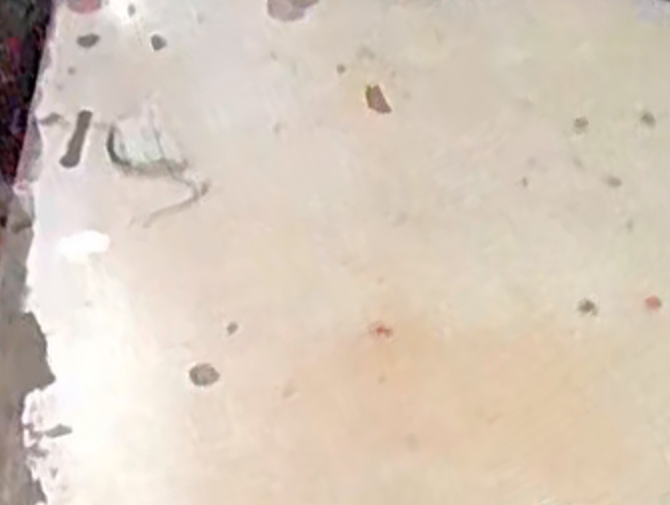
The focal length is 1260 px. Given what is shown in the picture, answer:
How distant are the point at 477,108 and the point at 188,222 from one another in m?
0.173

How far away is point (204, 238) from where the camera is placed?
562mm

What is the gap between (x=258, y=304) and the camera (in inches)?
20.82

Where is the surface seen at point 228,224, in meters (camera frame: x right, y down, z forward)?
(-0.049, -0.013, 0.573)

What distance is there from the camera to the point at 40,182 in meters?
0.592

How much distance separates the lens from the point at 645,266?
1.814 ft

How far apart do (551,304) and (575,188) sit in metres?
0.083

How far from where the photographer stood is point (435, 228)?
572 millimetres

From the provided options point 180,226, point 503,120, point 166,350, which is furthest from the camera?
point 503,120

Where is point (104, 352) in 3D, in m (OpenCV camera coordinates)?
(-0.093, 0.040, 0.507)

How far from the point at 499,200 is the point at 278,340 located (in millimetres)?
135

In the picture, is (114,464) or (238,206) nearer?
(114,464)

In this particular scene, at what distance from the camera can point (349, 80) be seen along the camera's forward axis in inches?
26.31

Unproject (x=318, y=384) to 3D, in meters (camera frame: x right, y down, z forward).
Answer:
(-0.007, 0.052, 0.496)

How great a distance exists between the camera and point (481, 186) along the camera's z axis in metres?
0.593

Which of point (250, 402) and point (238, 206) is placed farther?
point (238, 206)

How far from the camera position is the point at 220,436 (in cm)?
47.2

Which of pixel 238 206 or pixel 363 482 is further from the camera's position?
pixel 238 206

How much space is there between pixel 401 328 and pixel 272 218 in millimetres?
91

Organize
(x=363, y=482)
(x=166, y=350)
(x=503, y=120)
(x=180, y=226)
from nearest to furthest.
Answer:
(x=363, y=482) → (x=166, y=350) → (x=180, y=226) → (x=503, y=120)

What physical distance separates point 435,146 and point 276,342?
158 millimetres

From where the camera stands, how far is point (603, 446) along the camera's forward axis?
18.58 inches

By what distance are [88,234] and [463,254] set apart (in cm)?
16.8
